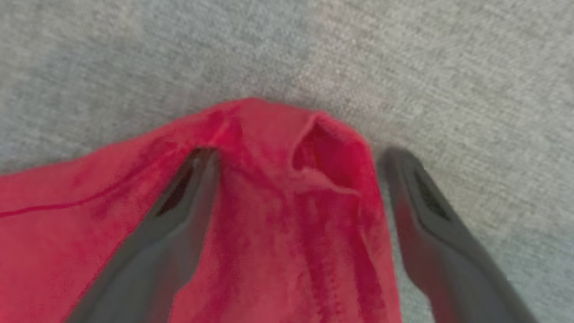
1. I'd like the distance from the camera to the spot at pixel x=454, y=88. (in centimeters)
about 8.9 cm
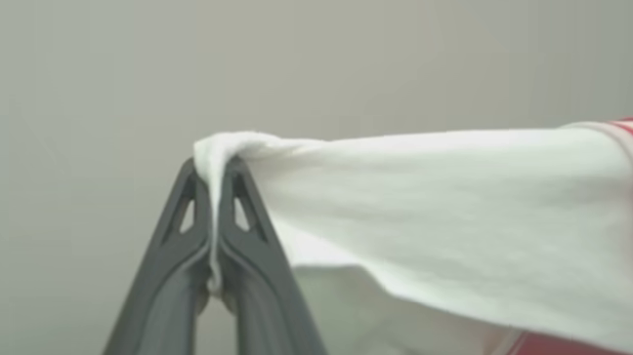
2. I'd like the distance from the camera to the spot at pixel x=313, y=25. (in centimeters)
about 58.0 cm
